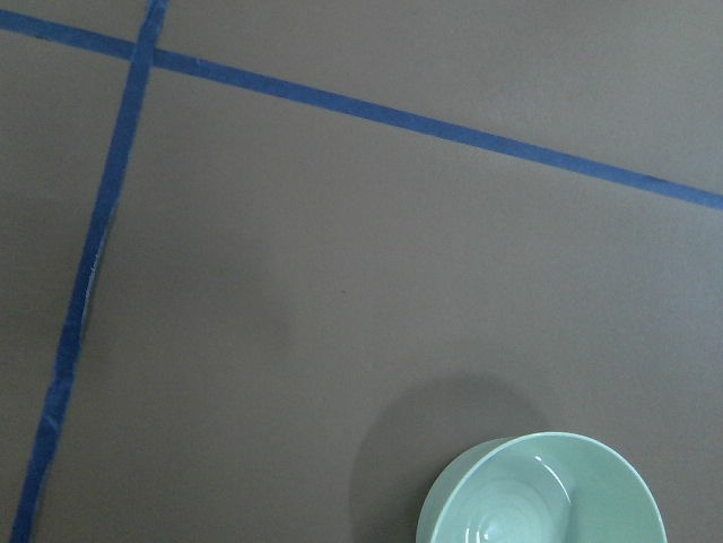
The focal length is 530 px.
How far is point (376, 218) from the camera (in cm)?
27.5
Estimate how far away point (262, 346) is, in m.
0.254
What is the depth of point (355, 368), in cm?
26.2
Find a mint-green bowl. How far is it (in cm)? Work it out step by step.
Position in the image: (550, 487)
Edges: (433, 487), (646, 487)
Apparent span = 646 − 433 = 213 px
Physical span ≈ 9.8 cm
Depth = focal length × physical span / apparent span = 530 × 9.8 / 213 = 24.4 cm
